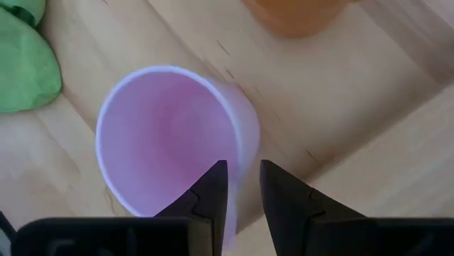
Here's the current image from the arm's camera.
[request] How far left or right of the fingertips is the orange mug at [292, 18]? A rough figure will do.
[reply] Right 4 cm
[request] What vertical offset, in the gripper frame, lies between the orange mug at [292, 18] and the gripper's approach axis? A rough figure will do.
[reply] Up 7 cm
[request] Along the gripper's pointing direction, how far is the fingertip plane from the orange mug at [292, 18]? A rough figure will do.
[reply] Around 10 cm
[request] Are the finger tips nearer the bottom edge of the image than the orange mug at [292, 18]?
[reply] Yes
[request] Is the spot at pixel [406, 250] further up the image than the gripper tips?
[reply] No
